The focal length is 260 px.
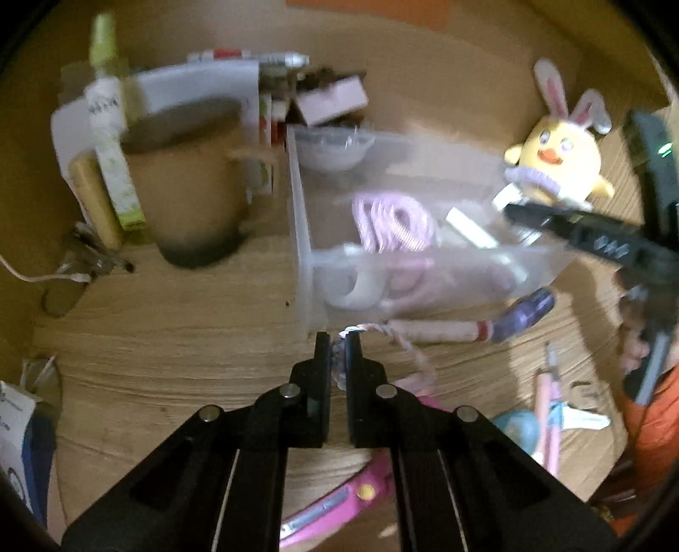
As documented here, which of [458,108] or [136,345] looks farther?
[458,108]

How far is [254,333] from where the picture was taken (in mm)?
162

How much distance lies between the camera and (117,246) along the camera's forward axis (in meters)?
0.183

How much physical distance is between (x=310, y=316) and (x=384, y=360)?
5.8 cm

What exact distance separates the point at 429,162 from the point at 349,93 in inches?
4.46

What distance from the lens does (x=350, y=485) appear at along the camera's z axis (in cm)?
10.2

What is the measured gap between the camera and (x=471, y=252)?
128 millimetres

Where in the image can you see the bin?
(305, 238)

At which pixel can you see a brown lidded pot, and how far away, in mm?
(190,191), 136 mm

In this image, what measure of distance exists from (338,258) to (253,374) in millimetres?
91

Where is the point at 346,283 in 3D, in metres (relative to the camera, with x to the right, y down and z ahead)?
(0.003, 0.005, 0.128)

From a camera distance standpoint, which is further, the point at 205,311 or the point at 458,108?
the point at 458,108

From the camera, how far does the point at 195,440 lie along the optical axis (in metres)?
0.052

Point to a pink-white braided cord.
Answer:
(340,370)

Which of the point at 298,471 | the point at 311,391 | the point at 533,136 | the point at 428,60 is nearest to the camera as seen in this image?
the point at 311,391

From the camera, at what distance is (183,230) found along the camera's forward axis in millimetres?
155

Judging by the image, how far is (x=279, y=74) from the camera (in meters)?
0.157

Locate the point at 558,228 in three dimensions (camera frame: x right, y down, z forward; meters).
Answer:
(0.148, -0.031, 0.127)

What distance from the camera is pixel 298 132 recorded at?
0.663ft

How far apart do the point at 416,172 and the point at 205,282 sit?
9.22 inches
